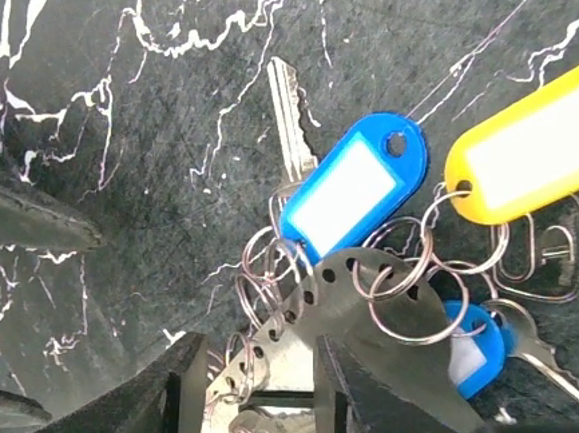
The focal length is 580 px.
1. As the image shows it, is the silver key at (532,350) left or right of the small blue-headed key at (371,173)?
right
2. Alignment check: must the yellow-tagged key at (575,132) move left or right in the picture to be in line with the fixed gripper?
left
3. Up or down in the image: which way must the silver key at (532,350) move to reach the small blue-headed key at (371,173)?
up
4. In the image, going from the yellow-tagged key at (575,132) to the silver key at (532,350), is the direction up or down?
down
